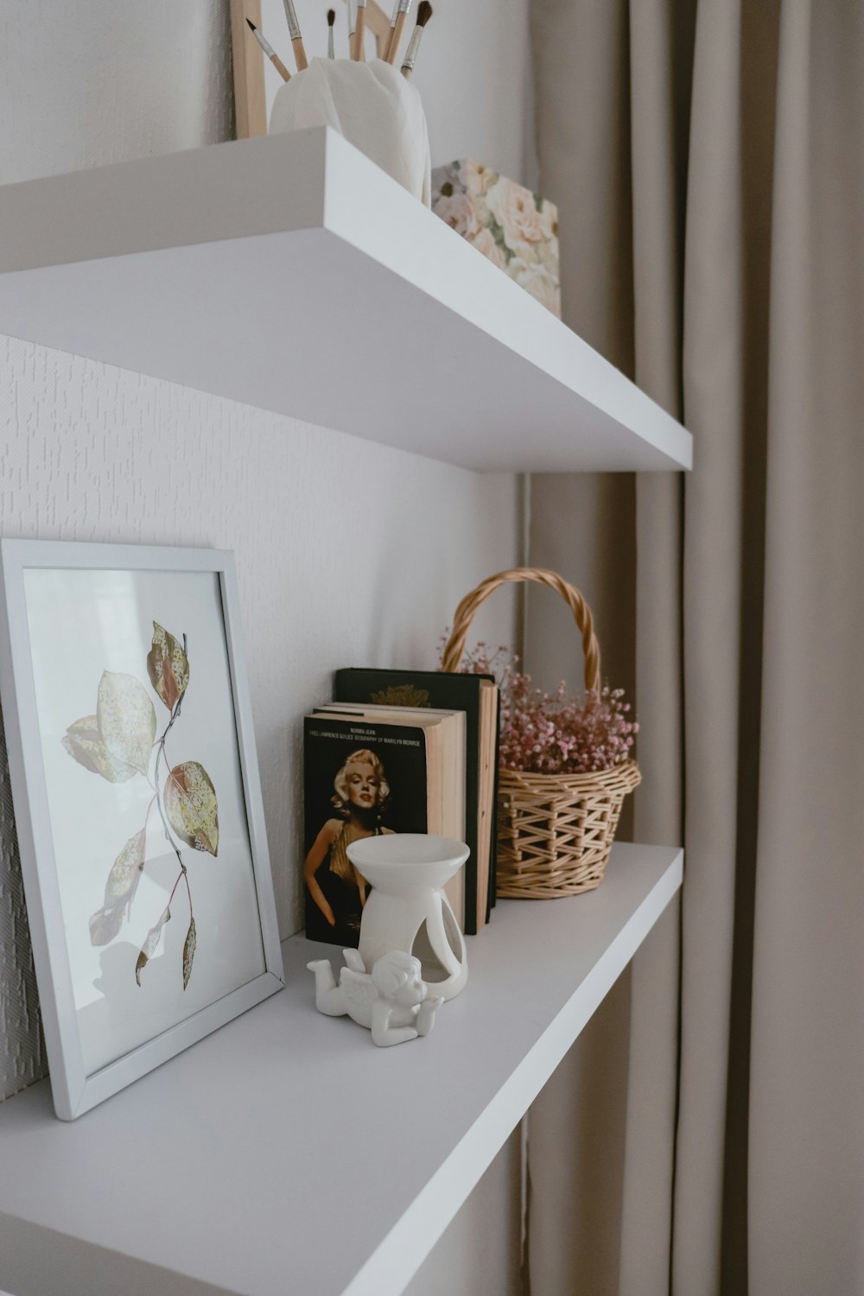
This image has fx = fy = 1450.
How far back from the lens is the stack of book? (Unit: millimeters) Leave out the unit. 1043
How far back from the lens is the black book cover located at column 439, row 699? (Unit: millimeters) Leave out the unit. 1117
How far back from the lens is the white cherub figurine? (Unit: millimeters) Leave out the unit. 919
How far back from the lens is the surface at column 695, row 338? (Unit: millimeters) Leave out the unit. 1457
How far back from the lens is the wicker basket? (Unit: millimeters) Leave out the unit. 1179
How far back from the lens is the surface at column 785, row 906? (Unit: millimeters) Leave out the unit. 1468
